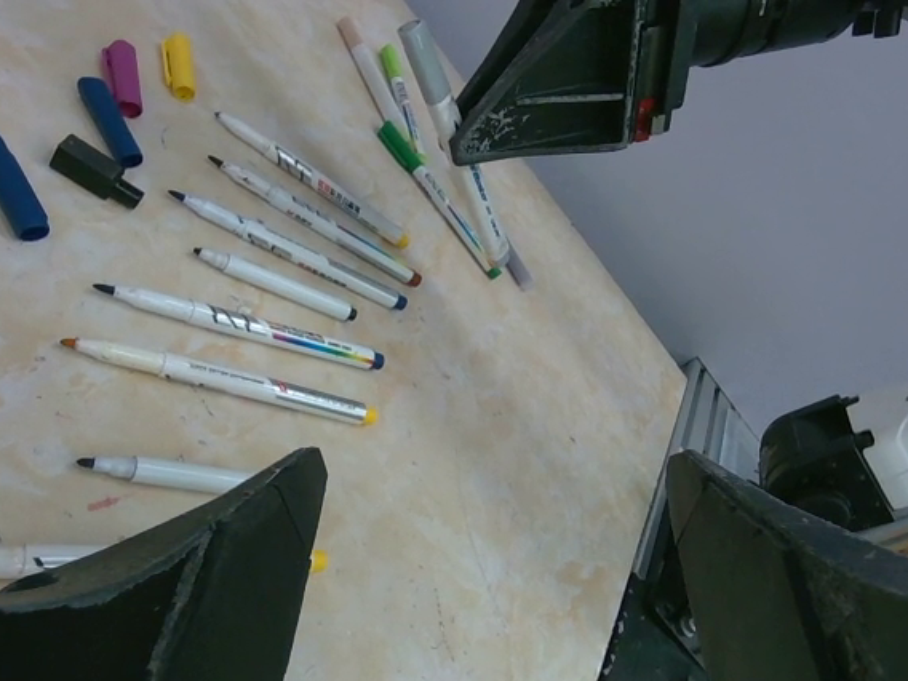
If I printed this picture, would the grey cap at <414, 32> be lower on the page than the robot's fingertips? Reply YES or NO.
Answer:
NO.
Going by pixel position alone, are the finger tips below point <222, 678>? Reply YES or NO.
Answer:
NO.
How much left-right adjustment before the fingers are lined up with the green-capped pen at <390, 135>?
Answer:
0.080 metres to the left.
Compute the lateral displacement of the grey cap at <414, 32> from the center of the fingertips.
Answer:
0.034 metres to the left.
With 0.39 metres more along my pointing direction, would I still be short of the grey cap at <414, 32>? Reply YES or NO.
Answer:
NO.
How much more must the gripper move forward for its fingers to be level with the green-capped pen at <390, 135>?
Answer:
0.355 metres.
